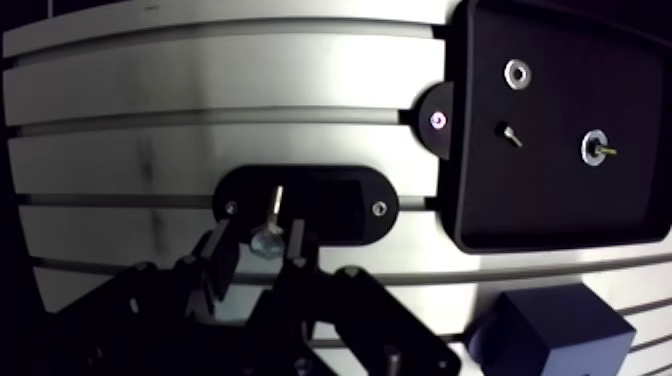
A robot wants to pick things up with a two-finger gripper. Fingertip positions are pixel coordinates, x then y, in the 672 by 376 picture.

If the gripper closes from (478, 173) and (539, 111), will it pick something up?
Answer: Yes

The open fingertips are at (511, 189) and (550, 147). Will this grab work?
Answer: No

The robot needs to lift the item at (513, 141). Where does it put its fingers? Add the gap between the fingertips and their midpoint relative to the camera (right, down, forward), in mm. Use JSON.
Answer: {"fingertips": [[490, 154], [523, 122]], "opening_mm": 29, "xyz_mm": [103, -35, 206]}

